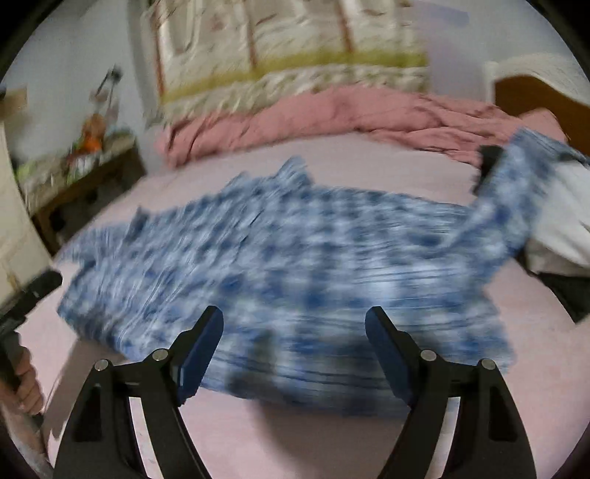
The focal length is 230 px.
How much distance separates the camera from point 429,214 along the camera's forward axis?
0.269 m

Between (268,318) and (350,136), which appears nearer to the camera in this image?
(268,318)

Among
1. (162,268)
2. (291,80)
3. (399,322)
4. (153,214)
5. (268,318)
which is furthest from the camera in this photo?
(291,80)

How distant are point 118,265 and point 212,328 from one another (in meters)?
0.374

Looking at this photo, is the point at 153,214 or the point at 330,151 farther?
the point at 330,151

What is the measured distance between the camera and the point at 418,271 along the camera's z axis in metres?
0.204

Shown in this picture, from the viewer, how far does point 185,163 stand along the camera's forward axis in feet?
3.007

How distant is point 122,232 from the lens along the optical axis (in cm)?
42.6

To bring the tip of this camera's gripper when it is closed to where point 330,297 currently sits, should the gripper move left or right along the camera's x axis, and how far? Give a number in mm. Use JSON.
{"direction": "right", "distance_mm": 34}

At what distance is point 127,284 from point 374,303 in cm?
34.4

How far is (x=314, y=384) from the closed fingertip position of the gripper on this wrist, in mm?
63

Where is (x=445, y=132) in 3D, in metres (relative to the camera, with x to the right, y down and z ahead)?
(0.439, -0.337, 0.490)

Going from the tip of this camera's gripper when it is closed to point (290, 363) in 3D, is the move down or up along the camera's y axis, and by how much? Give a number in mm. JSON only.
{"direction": "down", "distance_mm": 52}

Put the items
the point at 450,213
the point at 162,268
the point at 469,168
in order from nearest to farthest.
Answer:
the point at 450,213 → the point at 162,268 → the point at 469,168

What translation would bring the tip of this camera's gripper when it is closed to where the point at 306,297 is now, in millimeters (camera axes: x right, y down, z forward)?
(11, 10, 87)

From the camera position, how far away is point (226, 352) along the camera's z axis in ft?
0.574

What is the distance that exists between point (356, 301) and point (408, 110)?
0.711 meters

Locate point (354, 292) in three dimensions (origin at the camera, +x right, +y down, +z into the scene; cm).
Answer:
(5.8, 4.1, 20.7)

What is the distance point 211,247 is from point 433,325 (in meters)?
0.294

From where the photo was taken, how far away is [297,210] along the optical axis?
0.367 metres

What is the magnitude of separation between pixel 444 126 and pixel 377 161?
30.2 centimetres

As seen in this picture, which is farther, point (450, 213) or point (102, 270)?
point (102, 270)

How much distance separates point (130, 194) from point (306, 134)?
0.816 m

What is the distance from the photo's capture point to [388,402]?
0.117m

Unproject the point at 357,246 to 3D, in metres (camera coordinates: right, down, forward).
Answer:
(0.076, -0.002, 0.264)

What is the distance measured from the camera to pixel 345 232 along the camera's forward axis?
0.968 feet

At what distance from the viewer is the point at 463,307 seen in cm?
15.4
